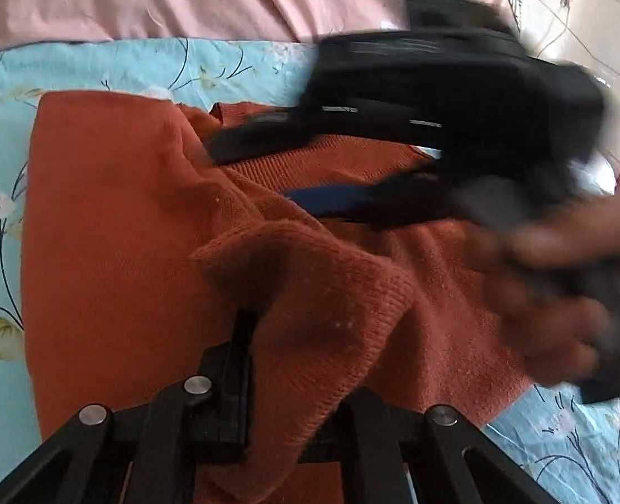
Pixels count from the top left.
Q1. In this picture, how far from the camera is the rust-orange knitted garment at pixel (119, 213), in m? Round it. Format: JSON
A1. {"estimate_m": 0.17}

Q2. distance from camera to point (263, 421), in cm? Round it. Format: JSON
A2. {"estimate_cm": 8}

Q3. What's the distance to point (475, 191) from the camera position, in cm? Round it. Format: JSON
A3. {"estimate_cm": 12}

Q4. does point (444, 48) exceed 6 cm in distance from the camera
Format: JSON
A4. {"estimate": true}

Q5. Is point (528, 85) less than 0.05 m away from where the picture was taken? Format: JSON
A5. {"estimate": false}

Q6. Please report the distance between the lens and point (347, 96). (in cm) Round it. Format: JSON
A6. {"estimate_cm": 11}

